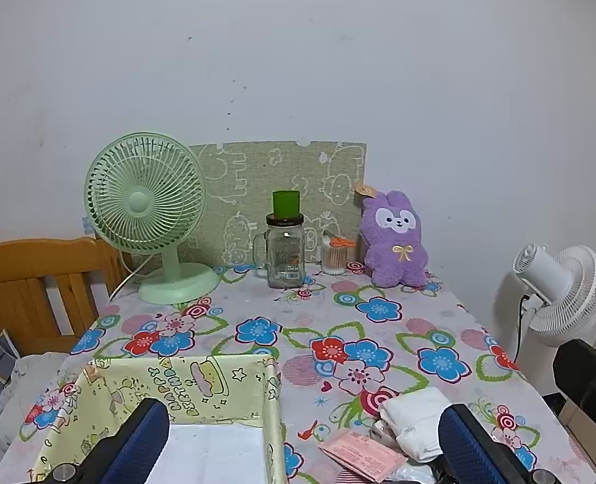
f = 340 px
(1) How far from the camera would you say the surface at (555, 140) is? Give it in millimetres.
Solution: Around 745 mm.
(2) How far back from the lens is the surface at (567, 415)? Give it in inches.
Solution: Estimated at 38.9 in.
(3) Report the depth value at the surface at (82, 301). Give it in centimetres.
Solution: Roughly 75.8 cm.
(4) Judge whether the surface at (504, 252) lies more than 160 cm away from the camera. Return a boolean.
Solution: false
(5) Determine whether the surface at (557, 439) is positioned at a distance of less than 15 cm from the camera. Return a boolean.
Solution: false
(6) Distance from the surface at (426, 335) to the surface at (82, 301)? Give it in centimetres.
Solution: My estimate is 82.5 cm.
